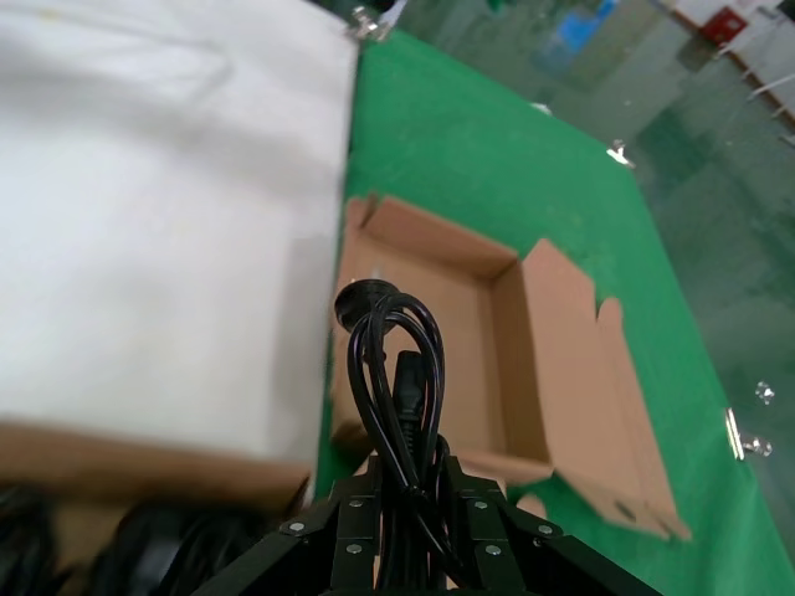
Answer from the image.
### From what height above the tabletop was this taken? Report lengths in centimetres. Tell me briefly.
The lens's height over the tabletop is 36.4 cm.

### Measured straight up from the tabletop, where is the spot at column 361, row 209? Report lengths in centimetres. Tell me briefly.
Relative to the tabletop, the height of the spot at column 361, row 209 is 3.7 cm.

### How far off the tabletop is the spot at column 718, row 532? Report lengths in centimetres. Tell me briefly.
Relative to the tabletop, the height of the spot at column 718, row 532 is 0.0 cm.

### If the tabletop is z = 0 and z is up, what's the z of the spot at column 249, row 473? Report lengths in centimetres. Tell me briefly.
Measured up from the tabletop, the spot at column 249, row 473 is at 5.1 cm.

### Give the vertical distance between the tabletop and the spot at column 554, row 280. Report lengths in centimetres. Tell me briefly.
Relative to the tabletop, the height of the spot at column 554, row 280 is 4.4 cm.

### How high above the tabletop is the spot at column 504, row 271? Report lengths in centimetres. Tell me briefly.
The spot at column 504, row 271 is 3.1 cm above the tabletop.

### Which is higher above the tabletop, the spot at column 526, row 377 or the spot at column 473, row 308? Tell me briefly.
The one that's higher is the spot at column 526, row 377.

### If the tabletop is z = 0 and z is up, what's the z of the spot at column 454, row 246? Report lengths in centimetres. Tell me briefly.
The spot at column 454, row 246 is 3.6 cm above the tabletop.

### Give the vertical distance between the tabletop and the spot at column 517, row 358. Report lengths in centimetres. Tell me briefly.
Measured up from the tabletop, the spot at column 517, row 358 is at 3.0 cm.

